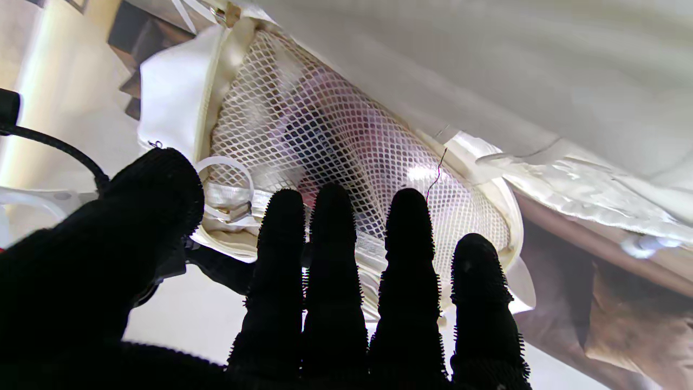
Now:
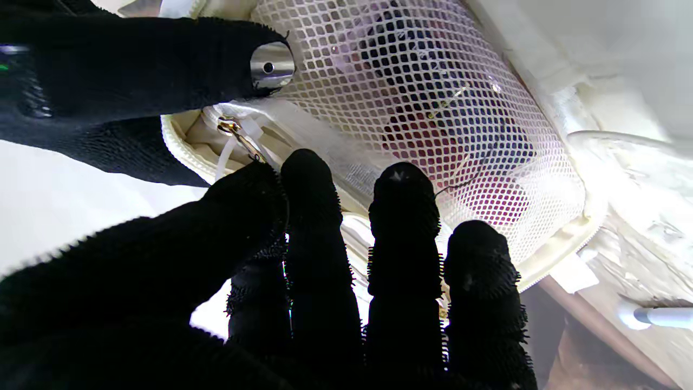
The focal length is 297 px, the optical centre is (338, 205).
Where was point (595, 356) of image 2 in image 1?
[634, 291]
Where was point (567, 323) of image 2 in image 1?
[595, 266]
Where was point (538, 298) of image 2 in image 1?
[561, 249]
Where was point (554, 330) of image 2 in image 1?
[585, 275]
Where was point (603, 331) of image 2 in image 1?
[636, 266]
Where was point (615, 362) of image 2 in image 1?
[656, 293]
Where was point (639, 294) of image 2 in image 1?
[629, 225]
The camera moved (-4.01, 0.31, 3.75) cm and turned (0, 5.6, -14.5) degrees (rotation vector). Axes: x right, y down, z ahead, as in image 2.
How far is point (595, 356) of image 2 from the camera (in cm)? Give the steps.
In image 1: (634, 291)
Lens distortion: small
Without the rotation = (634, 291) rotated by (0, -5.6, 14.5) degrees = (554, 346)
Shift in x = 554 - 595 = -41 px
Pixels from centre = 554 - 338 = 216 px
Depth = (focal length * move right - pixels from centre * move ahead) / shift = (297 * (-4.01) - 216 * 3.75) / (-41) = (-1190.97 - 810) / (-41) = -2000.97 / (-41) = 48.8 cm
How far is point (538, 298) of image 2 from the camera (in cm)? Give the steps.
In image 1: (561, 249)
Lens distortion: small
Without the rotation = (561, 249) rotated by (0, -5.6, 14.5) degrees = (502, 294)
Shift in x = 502 - 538 = -36 px
Pixels from centre = 502 - 338 = 164 px
Depth = (focal length * move right - pixels from centre * move ahead) / shift = (297 * (-4.01) - 164 * 3.75) / (-36) = (-1190.97 - 615) / (-36) = -1805.97 / (-36) = 50.2 cm
